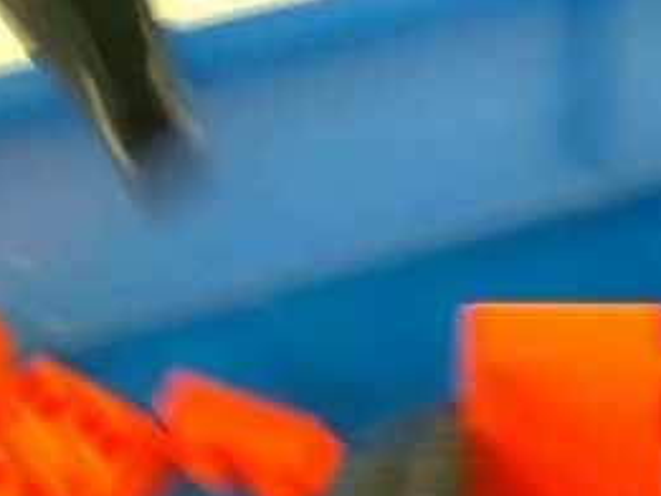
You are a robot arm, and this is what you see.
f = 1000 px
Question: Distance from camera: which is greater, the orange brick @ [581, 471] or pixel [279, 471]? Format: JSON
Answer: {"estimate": "pixel [279, 471]"}

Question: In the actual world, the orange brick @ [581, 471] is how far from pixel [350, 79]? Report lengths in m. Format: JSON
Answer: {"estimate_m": 0.107}

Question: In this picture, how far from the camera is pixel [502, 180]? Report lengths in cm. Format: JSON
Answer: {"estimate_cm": 20.8}

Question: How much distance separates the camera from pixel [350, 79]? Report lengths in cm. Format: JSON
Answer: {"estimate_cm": 18.4}

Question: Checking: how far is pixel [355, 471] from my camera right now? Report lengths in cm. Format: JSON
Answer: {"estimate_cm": 7.8}

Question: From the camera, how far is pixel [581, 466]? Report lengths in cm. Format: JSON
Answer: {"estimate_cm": 9.2}

